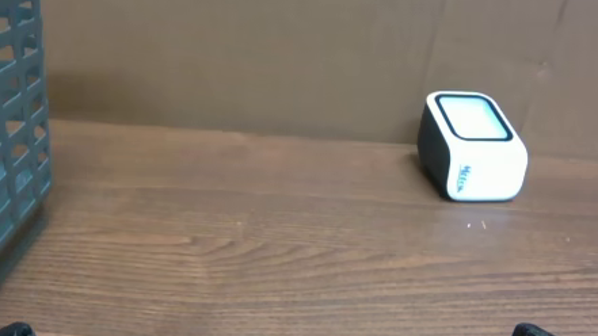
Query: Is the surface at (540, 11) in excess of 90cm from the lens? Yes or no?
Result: No.
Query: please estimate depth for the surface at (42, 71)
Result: ~34.2cm.
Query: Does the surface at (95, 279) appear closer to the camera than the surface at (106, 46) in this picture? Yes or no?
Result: Yes.
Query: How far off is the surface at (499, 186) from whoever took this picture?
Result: ~49.0cm.
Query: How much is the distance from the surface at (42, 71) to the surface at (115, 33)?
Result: ~25.5cm.
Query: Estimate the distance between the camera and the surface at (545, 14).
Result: ~55.7cm.
